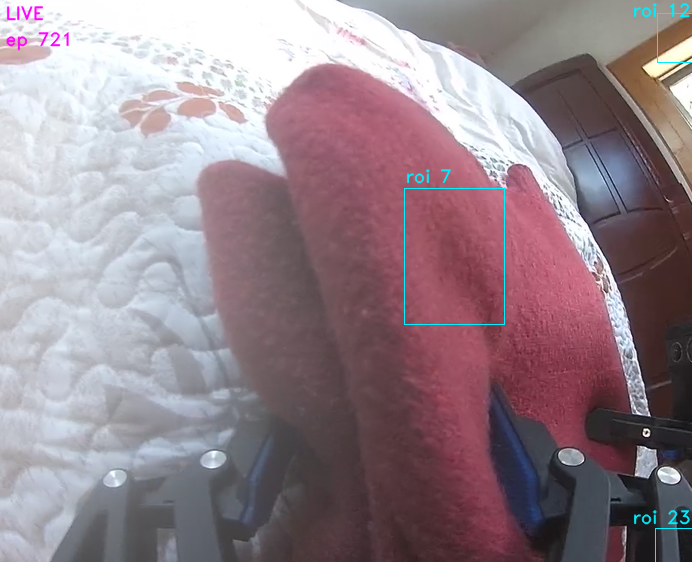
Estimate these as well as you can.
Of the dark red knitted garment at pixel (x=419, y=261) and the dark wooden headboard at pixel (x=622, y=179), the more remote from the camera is the dark wooden headboard.
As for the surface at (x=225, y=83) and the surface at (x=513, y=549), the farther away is the surface at (x=225, y=83).
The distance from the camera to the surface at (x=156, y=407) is 10.1 centimetres.
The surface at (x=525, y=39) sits 141.8 centimetres from the camera.
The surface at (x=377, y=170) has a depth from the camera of 8.8 centimetres.
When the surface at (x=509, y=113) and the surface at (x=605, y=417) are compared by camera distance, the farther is the surface at (x=509, y=113).
